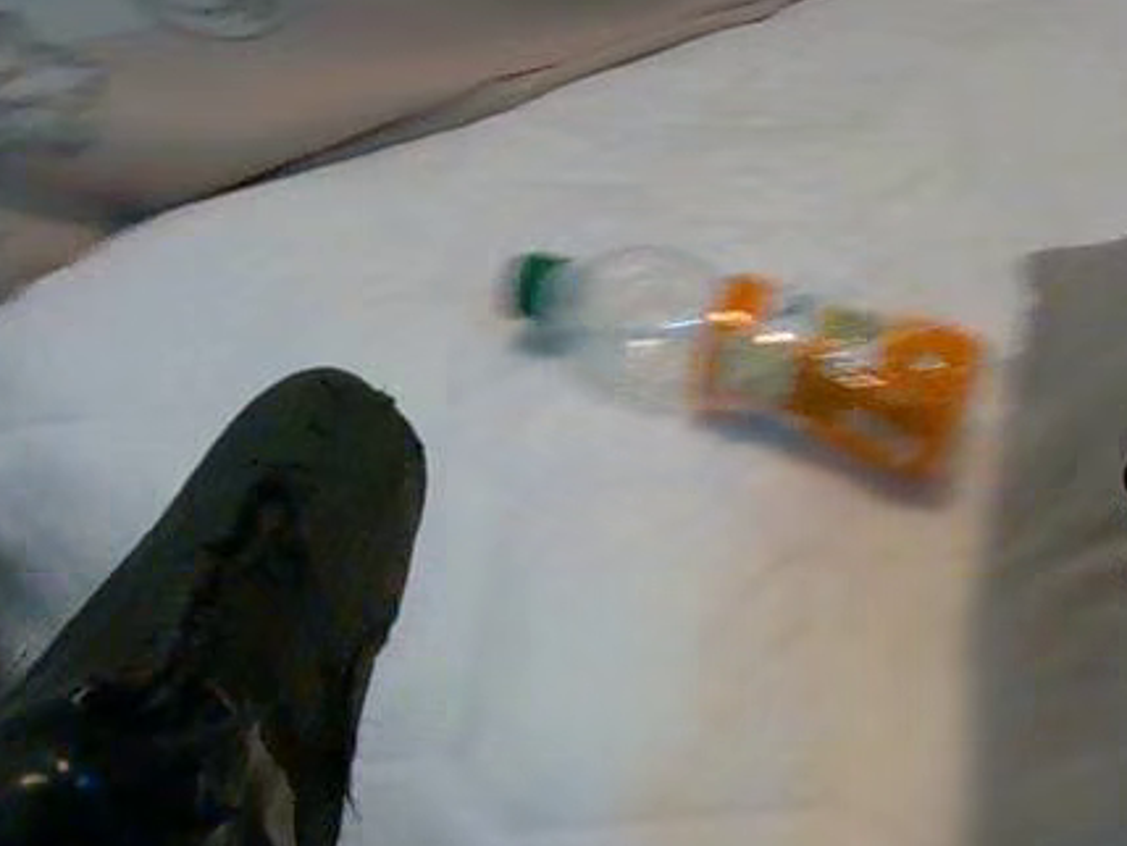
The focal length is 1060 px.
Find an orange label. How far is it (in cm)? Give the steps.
Position in the image: (876, 387)
Endpoints: (710, 333), (963, 412)
Size in pixels = √((963 − 710)² + (412 − 333)²) = 265 px
Actual size ≈ 9.2 cm
Depth = focal length × actual size ÷ size in pixels = 1060 × 9.2 ÷ 265 = 36.8 cm
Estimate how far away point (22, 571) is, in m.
0.398
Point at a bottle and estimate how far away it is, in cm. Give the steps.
Position in the image: (673, 334)
Endpoints: (509, 287), (965, 411)
Size in pixels = √((965 − 509)² + (411 − 287)²) = 473 px
Actual size ≈ 18.0 cm
Depth = focal length × actual size ÷ size in pixels = 1060 × 18.0 ÷ 473 = 40.3 cm
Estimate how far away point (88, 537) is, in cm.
38.3
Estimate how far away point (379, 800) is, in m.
0.301
